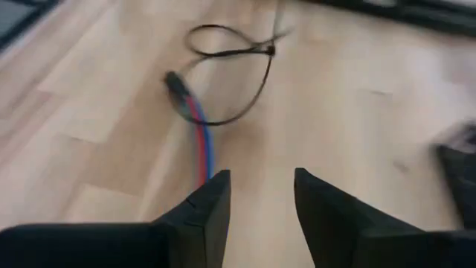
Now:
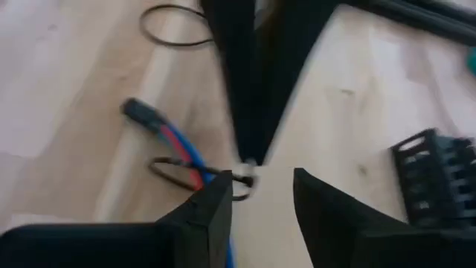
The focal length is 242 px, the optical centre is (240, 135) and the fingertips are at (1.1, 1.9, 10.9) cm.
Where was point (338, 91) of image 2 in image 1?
[372, 92]
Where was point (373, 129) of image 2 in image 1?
[410, 125]
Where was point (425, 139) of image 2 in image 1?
[473, 133]
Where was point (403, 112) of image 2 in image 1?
[443, 110]
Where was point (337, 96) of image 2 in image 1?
[370, 97]
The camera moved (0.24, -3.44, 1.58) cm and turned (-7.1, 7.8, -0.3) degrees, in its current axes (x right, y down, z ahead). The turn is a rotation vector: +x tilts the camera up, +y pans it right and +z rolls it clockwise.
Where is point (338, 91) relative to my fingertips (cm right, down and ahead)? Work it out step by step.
In image 1: (372, 92)
Lens distortion: small
With the camera's turn undone = (372, 92) rotated by (7.1, -7.8, 0.3) degrees = (335, 64)
Parallax in y = 64 - 91 = -27 px
Pixels from centre = 64 - 135 = -71 px
Depth = (focal length * move down - pixels from centre * move ahead) / parallax = (242 * (-3.44) - (-71) * 1.58) / (-27) = (-832.48 - (-112.18)) / (-27) = -720.3 / (-27) = 26.7 cm
Right of the camera: about 11.0 cm
Down from the camera: about -5.0 cm
From the fingertips = (right, down, depth) - fingertips = (11.0, -5.0, 26.7) - (1.1, 1.9, 10.9) = (9.9, -6.9, 15.8) cm
Between the fingers? no
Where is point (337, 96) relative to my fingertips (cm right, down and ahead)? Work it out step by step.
In image 1: (370, 97)
Lens distortion: small
With the camera's turn undone = (370, 97) rotated by (7.1, -7.8, 0.3) degrees = (333, 69)
Parallax in y = 69 - 96 = -27 px
Pixels from centre = 69 - 135 = -66 px
Depth = (focal length * move down - pixels from centre * move ahead) / parallax = (242 * (-3.44) - (-66) * 1.58) / (-27) = (-832.48 - (-104.28)) / (-27) = -728.2 / (-27) = 27.0 cm
Right of the camera = (x - centre x) * depth / focal length = (337 - 240) * 27.0 / 242 = 10.8 cm
Down from the camera = (y - centre y) * depth / focal length = (96 - 135) * 27.0 / 242 = -4.4 cm
From the fingertips = (right, down, depth) - fingertips = (10.8, -4.4, 27.0) - (1.1, 1.9, 10.9) = (9.7, -6.3, 16.1) cm
Between the fingers? no
